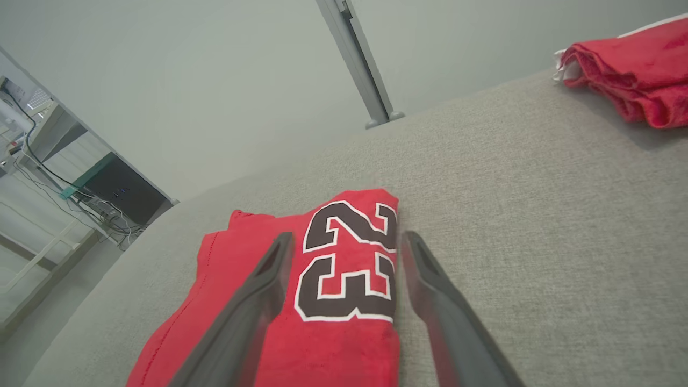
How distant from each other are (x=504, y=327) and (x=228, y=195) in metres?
0.45

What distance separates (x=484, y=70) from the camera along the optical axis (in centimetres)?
58.5

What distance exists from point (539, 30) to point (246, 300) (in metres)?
0.71

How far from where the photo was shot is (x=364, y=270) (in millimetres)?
162

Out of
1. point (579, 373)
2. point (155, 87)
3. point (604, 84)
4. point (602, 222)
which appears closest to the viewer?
point (579, 373)

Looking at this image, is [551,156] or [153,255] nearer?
[551,156]

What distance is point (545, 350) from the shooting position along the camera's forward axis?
4.72 inches

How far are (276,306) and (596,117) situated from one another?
0.883ft

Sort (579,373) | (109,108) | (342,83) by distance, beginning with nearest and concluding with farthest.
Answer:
(579,373)
(342,83)
(109,108)

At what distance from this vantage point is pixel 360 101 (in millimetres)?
705

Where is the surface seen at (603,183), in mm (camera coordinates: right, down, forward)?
(162, -19, 160)

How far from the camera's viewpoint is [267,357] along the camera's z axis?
153 mm

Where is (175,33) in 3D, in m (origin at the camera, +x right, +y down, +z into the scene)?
(-0.435, -0.467, 0.673)

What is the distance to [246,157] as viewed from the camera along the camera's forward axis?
0.94 meters

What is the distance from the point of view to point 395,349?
0.448 ft

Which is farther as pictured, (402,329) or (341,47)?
(341,47)

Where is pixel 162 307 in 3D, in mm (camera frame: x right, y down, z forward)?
(-211, 109, 305)

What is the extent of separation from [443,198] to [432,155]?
6.8cm

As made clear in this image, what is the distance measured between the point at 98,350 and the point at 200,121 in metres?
0.74

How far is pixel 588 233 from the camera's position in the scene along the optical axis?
0.14 meters

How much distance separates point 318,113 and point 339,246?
65.9 cm

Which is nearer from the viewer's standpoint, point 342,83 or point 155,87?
point 342,83

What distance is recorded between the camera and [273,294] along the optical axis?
8.3 cm
